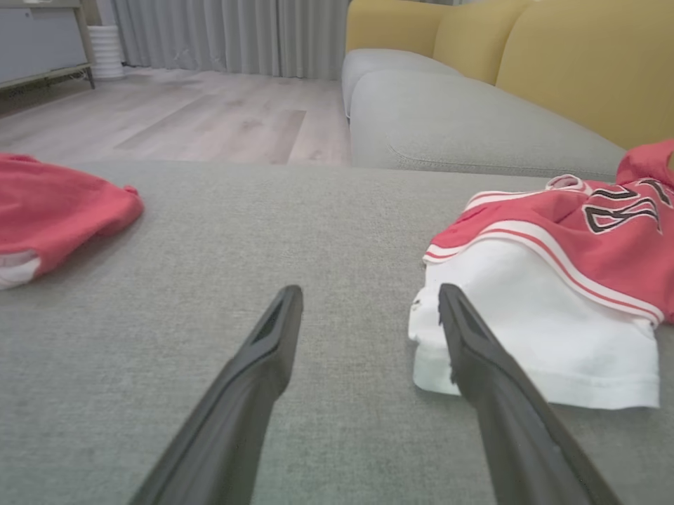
How far back from the lens is pixel column 661, row 132? Report lengths in centimeters. Digits only.
64.3
Depth check: which is nearer the camera, pixel column 121, row 252 or pixel column 645, row 70?
pixel column 121, row 252
What's the depth to pixel column 315, row 290? Report lengths in centimeters. Digits only.
20.7
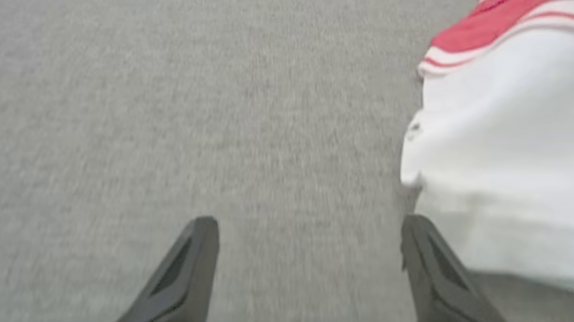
How far back from the lens is pixel column 174, row 311? Report lengths in centimeters. Digits only.
7.9
Depth check: which is nearer the camera, pixel column 109, row 162 or pixel column 557, row 211?
pixel column 557, row 211
What's the depth to pixel column 402, row 49? Report lengths in centimeters. Digits only.
21.5
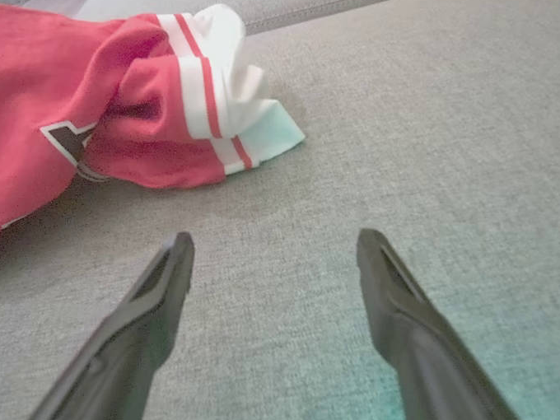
How far back from the lens is pixel column 101, row 24? Report lengths in centimeters. Digits only.
18.2
Depth check: which is nearer the camera, pixel column 396, row 235 or pixel column 537, row 18?
pixel column 396, row 235
What's the depth to pixel column 340, row 107? Report lengths in centimeters. Digits only.
21.4
